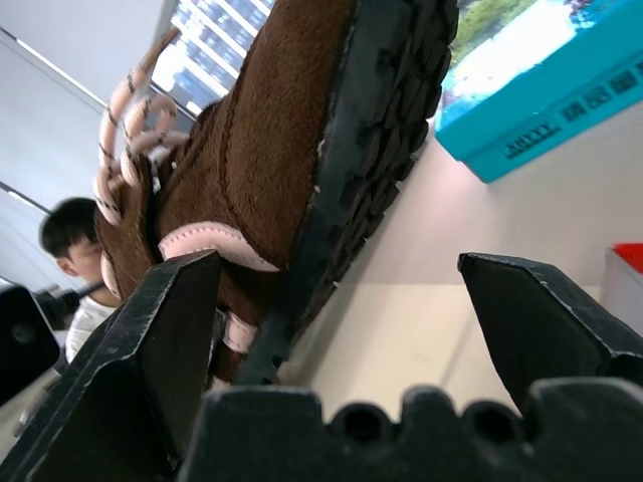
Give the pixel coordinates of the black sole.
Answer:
(387, 132)

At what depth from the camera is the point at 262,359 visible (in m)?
0.114

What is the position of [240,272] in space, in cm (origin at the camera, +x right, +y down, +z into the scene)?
(-2.0, 0.9, 10.5)

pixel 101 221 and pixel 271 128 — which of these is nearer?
pixel 271 128

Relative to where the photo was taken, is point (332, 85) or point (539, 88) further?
point (539, 88)

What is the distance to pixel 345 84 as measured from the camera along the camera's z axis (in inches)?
3.33

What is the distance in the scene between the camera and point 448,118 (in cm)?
41.1

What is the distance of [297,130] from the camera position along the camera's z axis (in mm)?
88

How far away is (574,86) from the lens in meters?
0.350

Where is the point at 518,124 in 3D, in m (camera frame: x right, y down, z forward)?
(0.198, -0.114, 0.388)

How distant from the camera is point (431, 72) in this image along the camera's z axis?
0.116m

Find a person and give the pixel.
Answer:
(70,242)

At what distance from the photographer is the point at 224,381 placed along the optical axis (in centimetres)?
11.6

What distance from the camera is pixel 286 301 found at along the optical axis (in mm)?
105

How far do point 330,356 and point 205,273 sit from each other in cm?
42.2

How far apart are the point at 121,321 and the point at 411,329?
369mm

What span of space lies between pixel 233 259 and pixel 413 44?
6.8cm

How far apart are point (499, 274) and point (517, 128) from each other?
362 mm

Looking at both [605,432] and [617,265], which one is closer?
[605,432]
